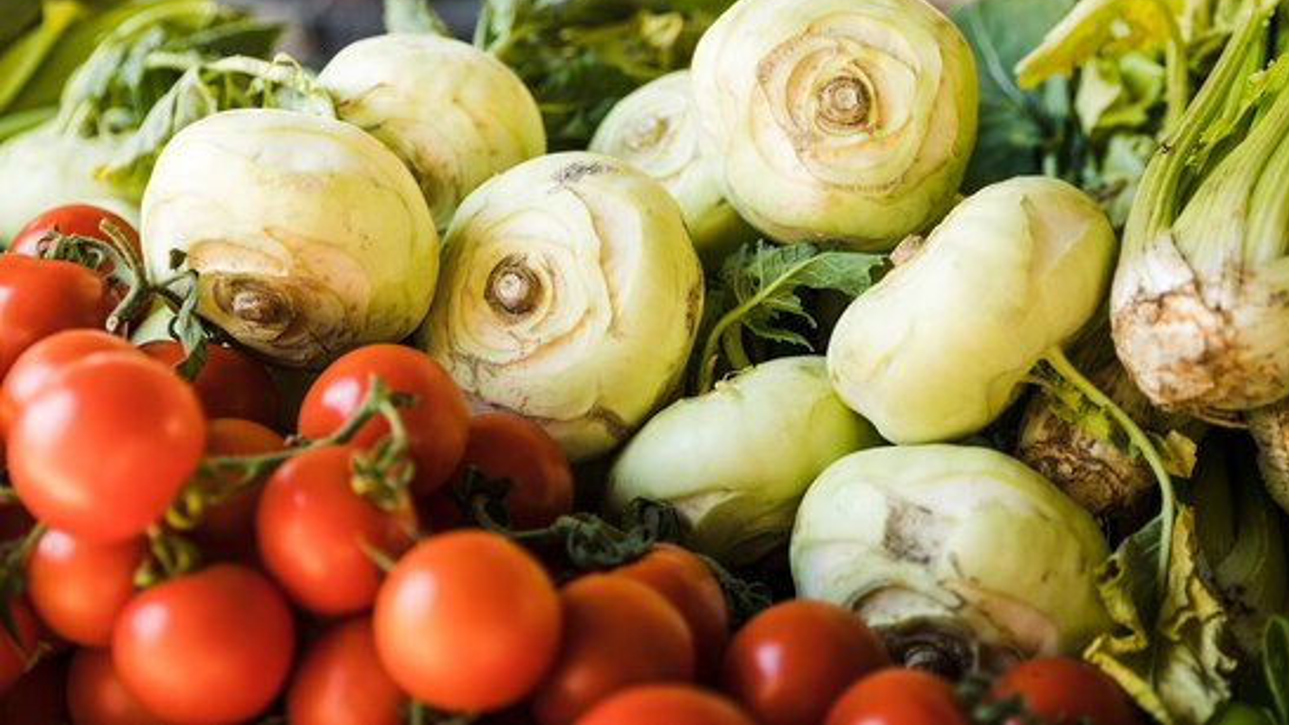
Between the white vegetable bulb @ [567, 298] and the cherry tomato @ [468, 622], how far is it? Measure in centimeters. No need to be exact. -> 17 cm
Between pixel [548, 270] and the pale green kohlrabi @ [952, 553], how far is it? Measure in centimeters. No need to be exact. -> 16 cm
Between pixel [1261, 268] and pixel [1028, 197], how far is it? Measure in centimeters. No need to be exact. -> 8 cm
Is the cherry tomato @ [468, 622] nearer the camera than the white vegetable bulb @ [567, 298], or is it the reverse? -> The cherry tomato
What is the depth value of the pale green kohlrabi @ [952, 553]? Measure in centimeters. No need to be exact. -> 66 cm
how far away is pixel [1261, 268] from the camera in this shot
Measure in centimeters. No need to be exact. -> 66 cm
